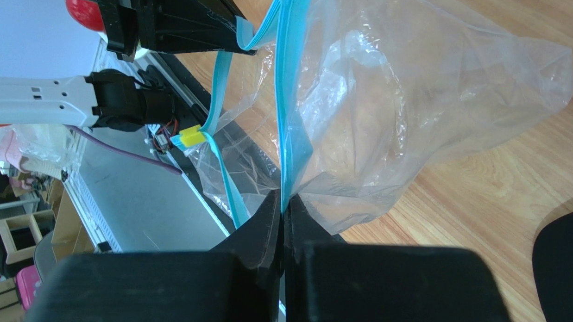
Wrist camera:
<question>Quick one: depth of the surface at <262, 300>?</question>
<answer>56 mm.</answer>
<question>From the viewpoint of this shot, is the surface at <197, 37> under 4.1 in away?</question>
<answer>No.</answer>
